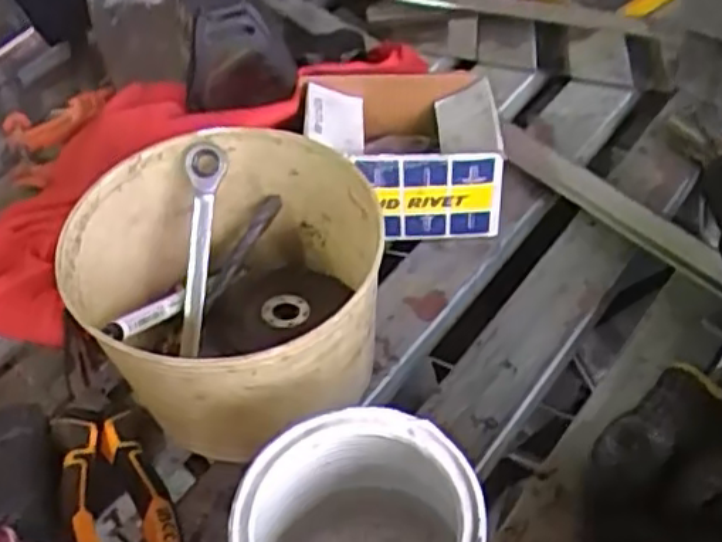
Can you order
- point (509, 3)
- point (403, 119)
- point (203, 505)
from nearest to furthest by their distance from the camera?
point (203, 505) < point (403, 119) < point (509, 3)

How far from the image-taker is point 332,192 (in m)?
0.46

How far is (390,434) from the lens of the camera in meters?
0.36

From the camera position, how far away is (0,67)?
2.261 feet

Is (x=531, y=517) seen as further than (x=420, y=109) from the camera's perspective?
No

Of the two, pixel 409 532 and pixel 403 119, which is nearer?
pixel 409 532

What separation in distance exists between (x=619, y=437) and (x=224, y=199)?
270 millimetres

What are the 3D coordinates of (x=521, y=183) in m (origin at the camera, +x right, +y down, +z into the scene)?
(0.105, -0.057, 0.552)

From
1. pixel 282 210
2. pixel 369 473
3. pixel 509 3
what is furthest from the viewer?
pixel 509 3

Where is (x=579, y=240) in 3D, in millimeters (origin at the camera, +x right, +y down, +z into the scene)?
(142, -20, 546)

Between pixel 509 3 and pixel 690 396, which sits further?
pixel 509 3

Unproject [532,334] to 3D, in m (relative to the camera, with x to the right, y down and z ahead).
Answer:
(0.103, 0.038, 0.504)

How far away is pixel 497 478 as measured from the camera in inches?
17.97

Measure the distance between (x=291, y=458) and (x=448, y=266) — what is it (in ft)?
0.72

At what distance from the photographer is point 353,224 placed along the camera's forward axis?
0.48 m

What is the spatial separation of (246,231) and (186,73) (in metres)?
0.15

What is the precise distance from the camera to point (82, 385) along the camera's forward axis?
0.49 m

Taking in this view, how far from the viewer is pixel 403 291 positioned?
53.4 cm

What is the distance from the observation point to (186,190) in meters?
0.50

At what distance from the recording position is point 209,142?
0.47m

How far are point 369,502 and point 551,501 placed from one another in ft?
0.33

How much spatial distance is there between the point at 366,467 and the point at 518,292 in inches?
6.64

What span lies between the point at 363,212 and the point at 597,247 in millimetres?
173
